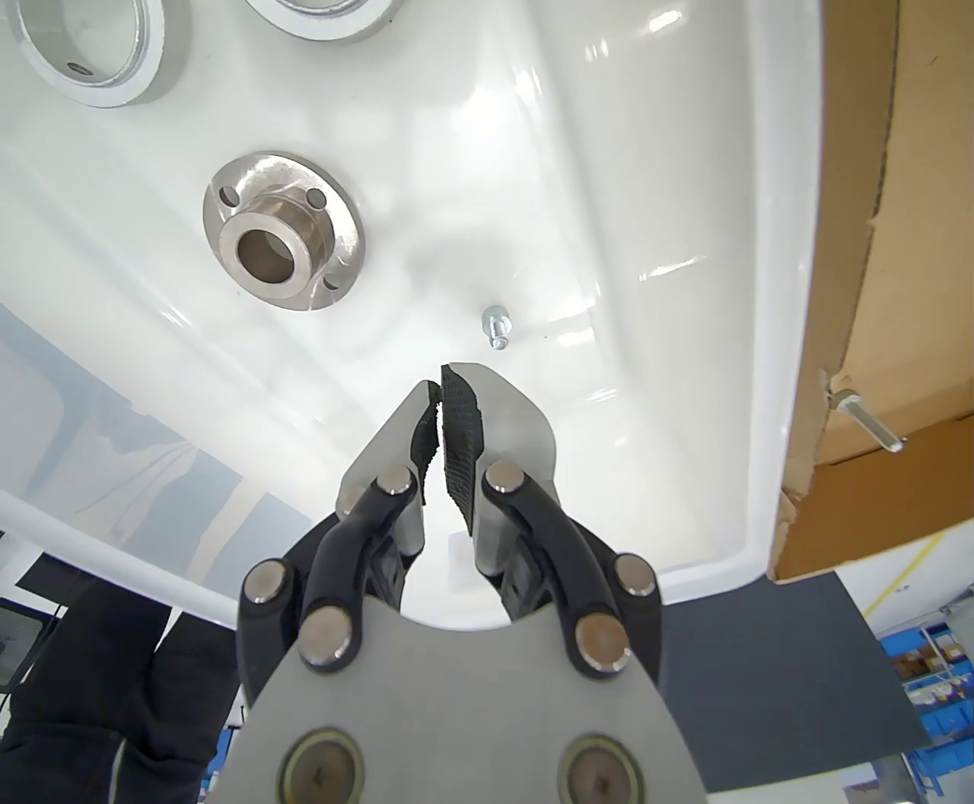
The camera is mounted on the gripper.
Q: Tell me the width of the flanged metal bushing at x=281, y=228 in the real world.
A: Around 0.051 meters across.
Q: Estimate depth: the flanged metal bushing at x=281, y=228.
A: Looks like 0.120 meters.
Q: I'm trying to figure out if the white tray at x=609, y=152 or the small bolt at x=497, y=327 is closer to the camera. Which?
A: The white tray, by the look of it.
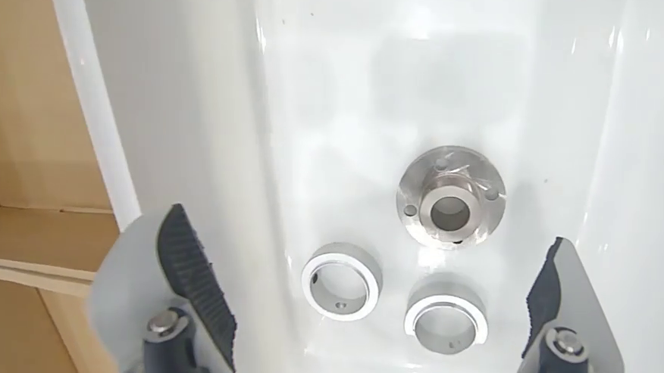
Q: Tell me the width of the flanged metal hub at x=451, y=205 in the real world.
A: Around 0.055 meters across.
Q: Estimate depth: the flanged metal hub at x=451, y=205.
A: Looks like 0.179 meters.
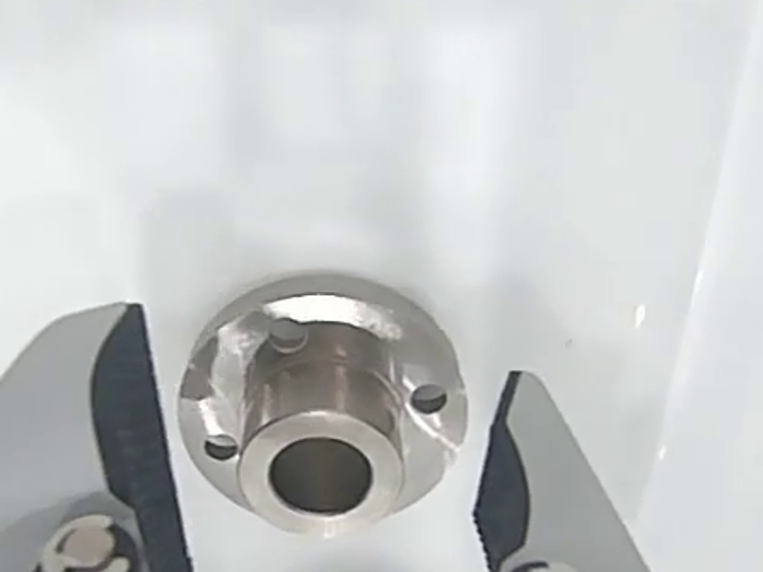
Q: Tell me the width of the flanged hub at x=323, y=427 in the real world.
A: Around 0.053 meters across.
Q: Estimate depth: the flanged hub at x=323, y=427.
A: Looks like 0.139 meters.
